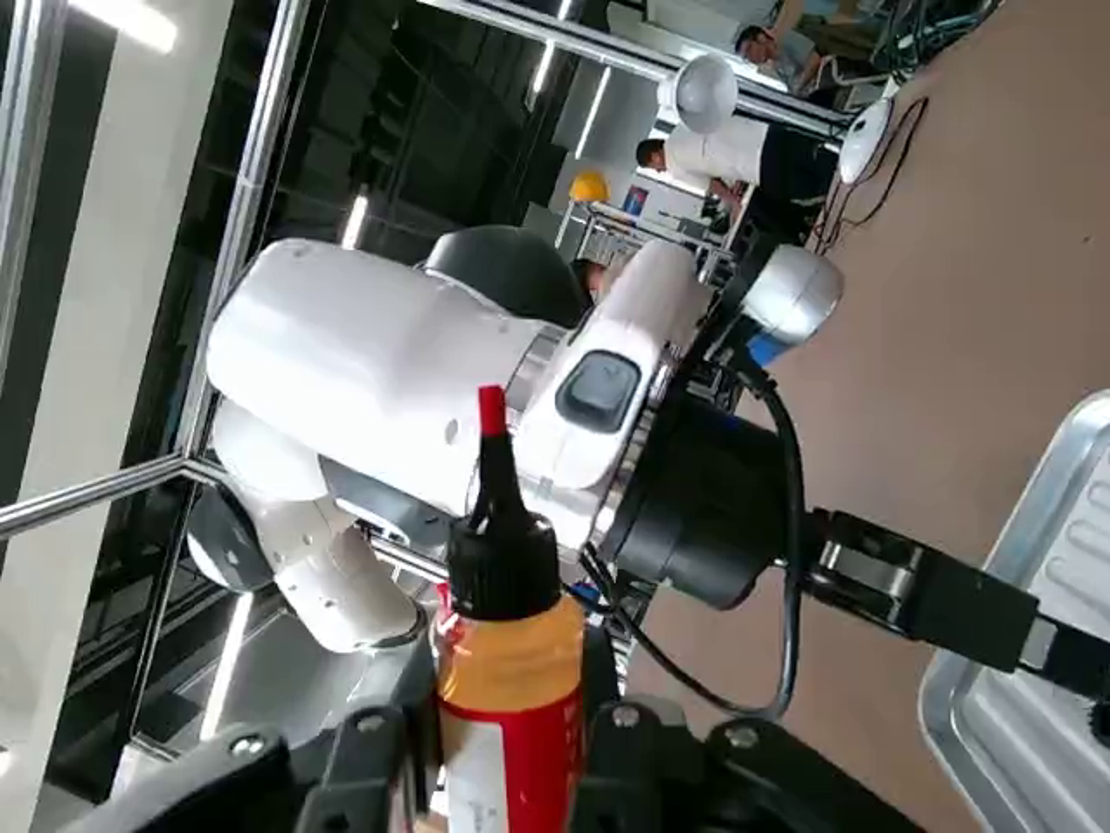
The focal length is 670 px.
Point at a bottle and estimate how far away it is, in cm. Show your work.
Position in the image: (507, 634)
Edge pixels: (441, 609), (580, 609)
Apparent size = 580 - 441 = 139 px
Physical size ≈ 2.7 cm
Depth = focal length · physical size / apparent size = 670 · 2.7 / 139 = 13.0 cm
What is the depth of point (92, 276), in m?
2.583
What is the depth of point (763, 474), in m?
0.246
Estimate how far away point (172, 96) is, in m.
2.460
